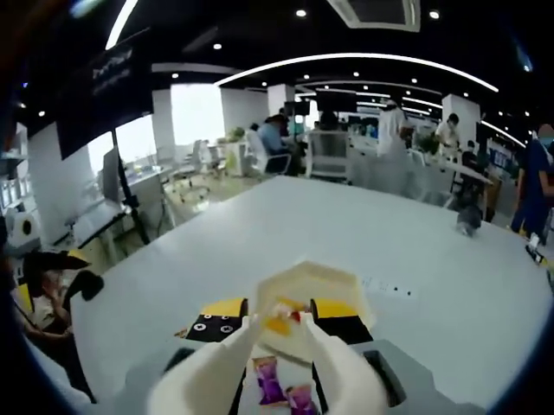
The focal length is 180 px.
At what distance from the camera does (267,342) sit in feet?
0.72

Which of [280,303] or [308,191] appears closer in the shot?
[280,303]

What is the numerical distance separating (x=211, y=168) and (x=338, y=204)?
4.05 metres

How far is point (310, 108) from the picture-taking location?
318.1 cm

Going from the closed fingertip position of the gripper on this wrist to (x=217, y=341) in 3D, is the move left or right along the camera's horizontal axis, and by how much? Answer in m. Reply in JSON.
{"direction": "left", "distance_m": 0.036}

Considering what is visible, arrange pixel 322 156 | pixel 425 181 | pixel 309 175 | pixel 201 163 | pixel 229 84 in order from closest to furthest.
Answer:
1. pixel 425 181
2. pixel 322 156
3. pixel 309 175
4. pixel 201 163
5. pixel 229 84

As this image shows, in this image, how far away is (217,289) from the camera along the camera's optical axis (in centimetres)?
35.4

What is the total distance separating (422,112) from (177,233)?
277.69 inches

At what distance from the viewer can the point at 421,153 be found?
1294 mm

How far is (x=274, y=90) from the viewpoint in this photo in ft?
17.34

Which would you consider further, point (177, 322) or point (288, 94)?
point (288, 94)

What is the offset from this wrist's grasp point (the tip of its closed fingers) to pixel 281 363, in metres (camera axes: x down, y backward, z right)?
(0.172, -0.083, -0.009)

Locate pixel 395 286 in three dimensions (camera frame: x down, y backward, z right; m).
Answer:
(0.157, -0.319, 0.248)

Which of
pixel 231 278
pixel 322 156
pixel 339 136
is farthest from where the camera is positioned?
pixel 322 156

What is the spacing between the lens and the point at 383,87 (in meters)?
4.18

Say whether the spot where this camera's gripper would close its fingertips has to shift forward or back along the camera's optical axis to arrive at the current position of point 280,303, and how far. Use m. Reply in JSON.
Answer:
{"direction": "forward", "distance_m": 0.177}

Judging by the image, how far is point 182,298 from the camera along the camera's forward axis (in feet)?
1.06

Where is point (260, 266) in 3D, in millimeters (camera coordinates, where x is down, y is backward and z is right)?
(123, -416, -47)

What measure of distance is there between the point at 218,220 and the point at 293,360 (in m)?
0.52

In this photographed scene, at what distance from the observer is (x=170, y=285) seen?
352mm

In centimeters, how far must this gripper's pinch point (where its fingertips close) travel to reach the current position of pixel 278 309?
18.8

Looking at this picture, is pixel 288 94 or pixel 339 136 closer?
pixel 339 136

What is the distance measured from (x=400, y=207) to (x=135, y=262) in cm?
98.0

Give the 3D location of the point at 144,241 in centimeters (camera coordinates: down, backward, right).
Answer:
(13.7, -72.4, -67.8)

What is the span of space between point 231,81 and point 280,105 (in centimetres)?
185.4

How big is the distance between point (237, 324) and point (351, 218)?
58.7cm

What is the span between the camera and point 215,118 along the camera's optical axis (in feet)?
15.51
